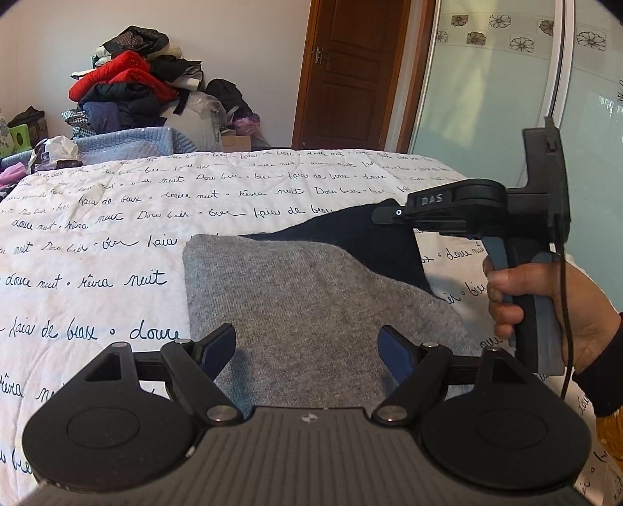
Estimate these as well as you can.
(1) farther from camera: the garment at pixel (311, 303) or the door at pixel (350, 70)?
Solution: door
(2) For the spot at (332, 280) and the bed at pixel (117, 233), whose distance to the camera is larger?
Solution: bed at pixel (117, 233)
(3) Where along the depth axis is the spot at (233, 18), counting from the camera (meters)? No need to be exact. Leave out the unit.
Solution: 1.59
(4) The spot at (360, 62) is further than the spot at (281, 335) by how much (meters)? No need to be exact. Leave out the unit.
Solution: 1.87
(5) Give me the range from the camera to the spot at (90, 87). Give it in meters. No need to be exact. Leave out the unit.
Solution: 1.11
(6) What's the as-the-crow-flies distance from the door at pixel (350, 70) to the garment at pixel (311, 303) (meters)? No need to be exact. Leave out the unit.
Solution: 2.53
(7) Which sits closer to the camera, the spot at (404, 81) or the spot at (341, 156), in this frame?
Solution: spot at (341, 156)
